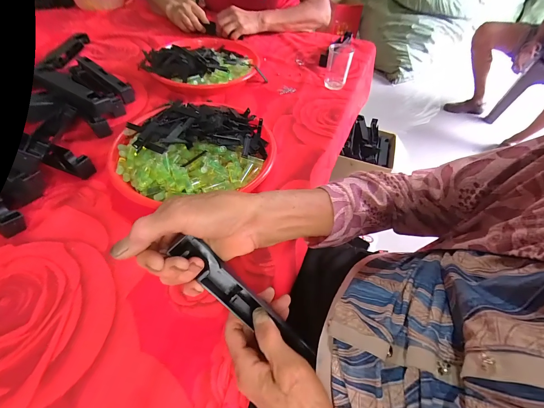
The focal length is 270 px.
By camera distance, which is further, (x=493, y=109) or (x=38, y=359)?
(x=493, y=109)

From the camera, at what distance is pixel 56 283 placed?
31.0 centimetres

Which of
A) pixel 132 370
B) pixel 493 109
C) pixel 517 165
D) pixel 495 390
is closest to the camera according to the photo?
pixel 495 390

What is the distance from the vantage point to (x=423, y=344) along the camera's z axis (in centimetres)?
22.0

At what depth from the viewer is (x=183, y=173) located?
15.11 inches

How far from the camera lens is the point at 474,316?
19.5cm

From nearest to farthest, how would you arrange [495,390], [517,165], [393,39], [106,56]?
[495,390]
[517,165]
[106,56]
[393,39]

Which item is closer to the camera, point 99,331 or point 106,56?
point 99,331

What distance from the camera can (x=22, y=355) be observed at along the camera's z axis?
0.265 meters

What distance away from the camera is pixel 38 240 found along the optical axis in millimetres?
342

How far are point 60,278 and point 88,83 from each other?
16.38 inches

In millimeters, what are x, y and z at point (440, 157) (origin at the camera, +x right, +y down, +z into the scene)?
(1078, -296, 1707)

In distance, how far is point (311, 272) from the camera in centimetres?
41.1

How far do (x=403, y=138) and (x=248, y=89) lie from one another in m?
1.384

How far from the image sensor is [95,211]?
37.7cm

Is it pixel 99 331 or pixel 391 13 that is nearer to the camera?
pixel 99 331

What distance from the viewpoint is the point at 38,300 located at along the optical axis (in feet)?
0.978

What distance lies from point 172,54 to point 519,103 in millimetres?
1964

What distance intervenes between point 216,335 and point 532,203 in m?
0.313

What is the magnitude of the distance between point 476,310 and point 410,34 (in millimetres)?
2578

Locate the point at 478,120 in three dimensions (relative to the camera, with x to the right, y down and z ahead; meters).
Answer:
(1.386, -0.558, 1.795)

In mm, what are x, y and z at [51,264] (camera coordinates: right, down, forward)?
(-268, 74, 325)

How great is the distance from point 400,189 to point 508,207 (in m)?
0.104
